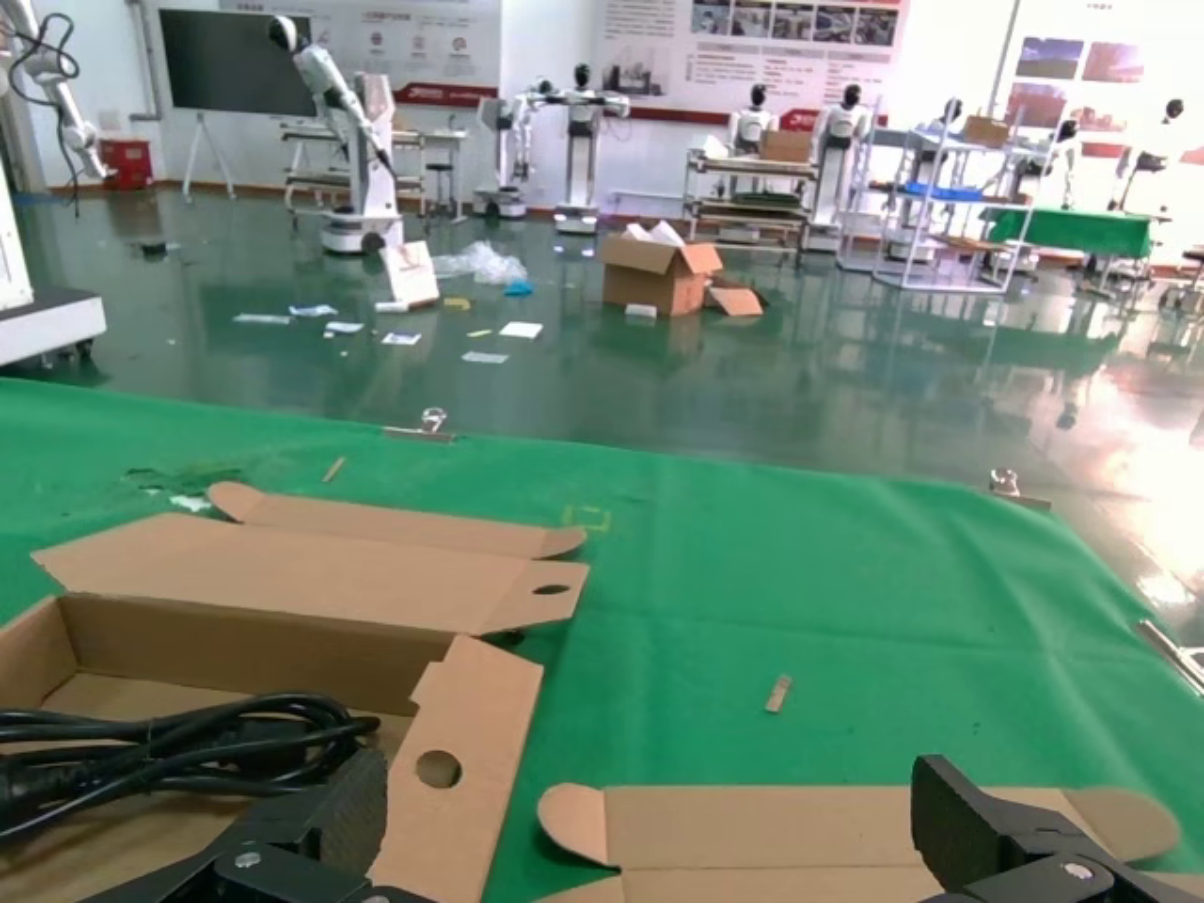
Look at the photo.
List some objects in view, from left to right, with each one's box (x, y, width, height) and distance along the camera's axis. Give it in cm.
1. coiled black cable: [0, 692, 380, 153], 32.3 cm
2. open brown cardboard box: [0, 485, 587, 418], 41.1 cm
3. green covered table: [0, 380, 1204, 523], 51.1 cm
4. coiled black cable: [2, 13, 79, 205], 269.1 cm
5. red box: [100, 139, 54, 53], 596.7 cm
6. black display screen: [160, 9, 156, 108], 580.9 cm
7. metal binder clip: [384, 408, 73, 34], 78.4 cm
8. clear plastic bag: [433, 241, 94, 45], 496.9 cm
9. white paper sheet: [499, 322, 45, 17], 389.0 cm
10. open brown cardboard box: [538, 784, 642, 119], 34.2 cm
11. open brown cardboard box: [598, 235, 124, 81], 415.6 cm
12. open brown cardboard box: [760, 130, 53, 34], 545.4 cm
13. open brown cardboard box: [963, 115, 47, 34], 479.8 cm
14. green covered table: [988, 207, 163, 53], 458.8 cm

